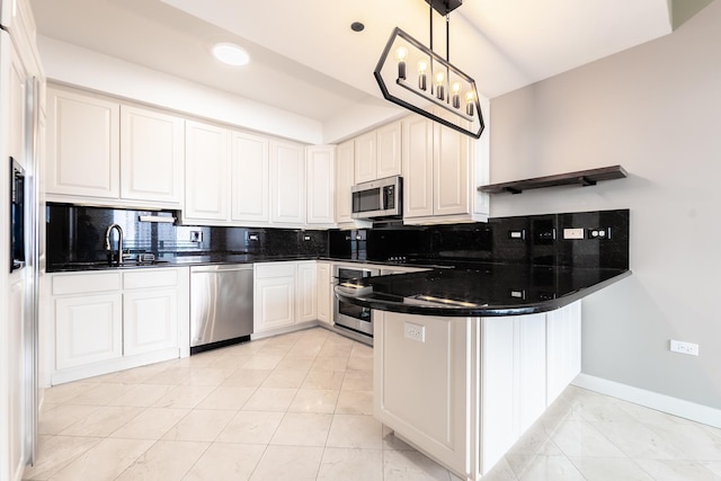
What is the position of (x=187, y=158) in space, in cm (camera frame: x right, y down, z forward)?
(-179, -85, 313)

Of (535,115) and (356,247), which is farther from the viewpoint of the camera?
(356,247)

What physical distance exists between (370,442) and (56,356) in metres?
2.46

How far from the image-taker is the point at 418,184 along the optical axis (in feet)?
10.1

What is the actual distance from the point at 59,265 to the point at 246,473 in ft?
7.80

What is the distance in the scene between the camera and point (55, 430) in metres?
1.76

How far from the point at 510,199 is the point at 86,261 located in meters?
3.91

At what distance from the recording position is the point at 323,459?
153 centimetres

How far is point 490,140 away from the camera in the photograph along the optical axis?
2.81 meters

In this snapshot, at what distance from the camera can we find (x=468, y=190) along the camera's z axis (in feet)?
8.77

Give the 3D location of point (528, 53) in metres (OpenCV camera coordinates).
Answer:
(1.21, -1.34, 2.16)

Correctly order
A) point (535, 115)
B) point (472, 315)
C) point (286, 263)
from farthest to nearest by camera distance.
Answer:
point (286, 263), point (535, 115), point (472, 315)

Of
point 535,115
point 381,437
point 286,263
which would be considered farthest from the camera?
point 286,263

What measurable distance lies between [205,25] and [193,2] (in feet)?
2.22

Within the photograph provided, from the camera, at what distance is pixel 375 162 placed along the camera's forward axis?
3.53 meters

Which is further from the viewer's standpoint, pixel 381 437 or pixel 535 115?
pixel 535 115

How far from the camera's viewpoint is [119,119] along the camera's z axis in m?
2.76

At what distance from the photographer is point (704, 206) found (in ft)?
6.06

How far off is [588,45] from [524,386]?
2.27 meters

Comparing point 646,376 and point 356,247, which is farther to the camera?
point 356,247

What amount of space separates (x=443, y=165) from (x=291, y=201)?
2008 millimetres

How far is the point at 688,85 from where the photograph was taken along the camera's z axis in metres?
1.91

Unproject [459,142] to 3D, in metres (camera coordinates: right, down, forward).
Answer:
(0.89, -0.89, 2.73)
